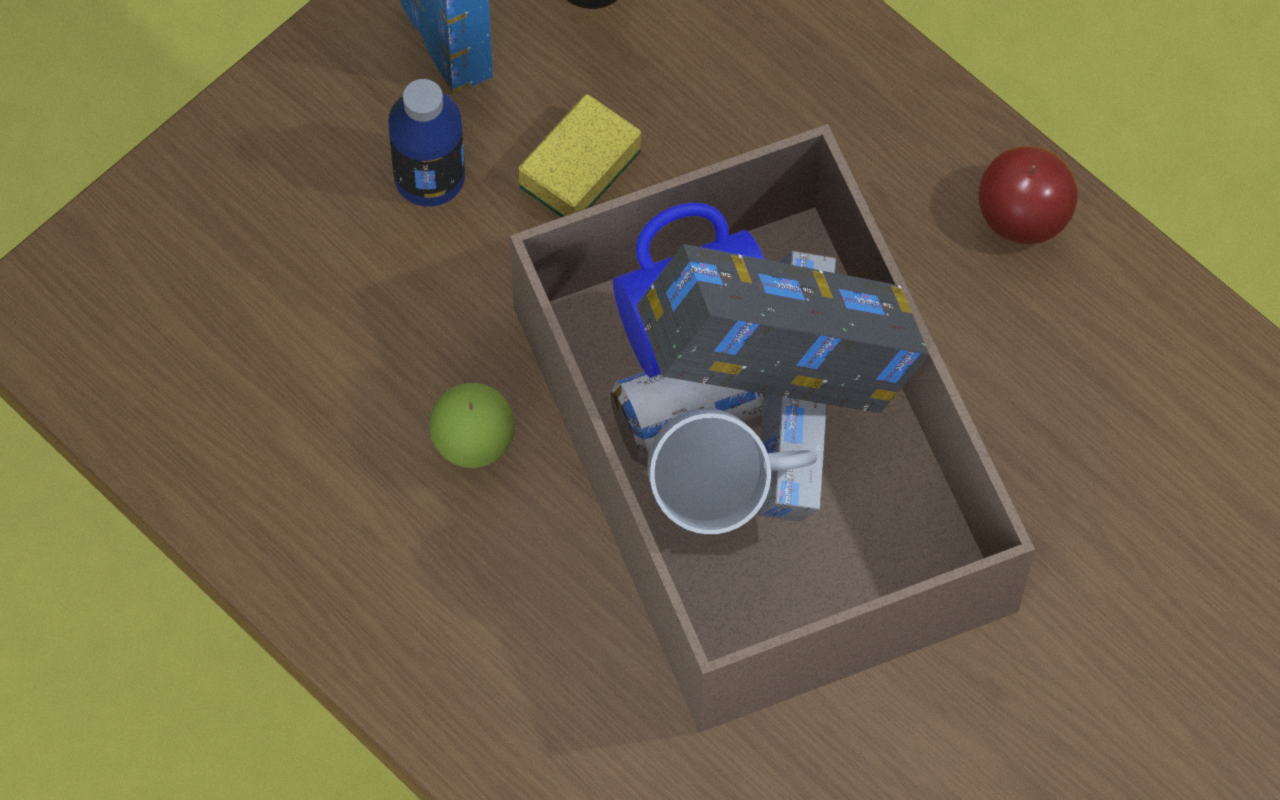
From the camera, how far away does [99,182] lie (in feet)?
9.858

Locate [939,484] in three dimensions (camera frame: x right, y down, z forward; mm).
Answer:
(229, 64, 2896)

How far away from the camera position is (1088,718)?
2.818 metres

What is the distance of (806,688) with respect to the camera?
281.8 centimetres

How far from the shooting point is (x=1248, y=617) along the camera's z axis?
9.365 feet

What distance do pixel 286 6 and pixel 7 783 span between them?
873 millimetres

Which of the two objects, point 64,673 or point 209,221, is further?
point 64,673

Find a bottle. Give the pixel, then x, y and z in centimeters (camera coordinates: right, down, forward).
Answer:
[426,145], at (-16.4, -19.6, 291.6)

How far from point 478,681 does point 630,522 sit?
0.172 meters

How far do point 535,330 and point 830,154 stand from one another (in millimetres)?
262

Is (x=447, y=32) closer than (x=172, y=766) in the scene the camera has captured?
Yes

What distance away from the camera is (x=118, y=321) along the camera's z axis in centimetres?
295.2

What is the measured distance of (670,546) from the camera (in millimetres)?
2872

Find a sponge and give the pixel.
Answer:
(580,158)

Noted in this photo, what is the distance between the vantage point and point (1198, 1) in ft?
12.822

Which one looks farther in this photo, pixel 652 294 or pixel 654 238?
pixel 654 238

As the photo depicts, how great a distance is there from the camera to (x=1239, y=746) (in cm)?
281.0

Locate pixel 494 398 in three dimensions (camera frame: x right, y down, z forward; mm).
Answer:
(-110, -1, 2867)

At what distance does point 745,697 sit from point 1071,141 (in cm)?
121.2
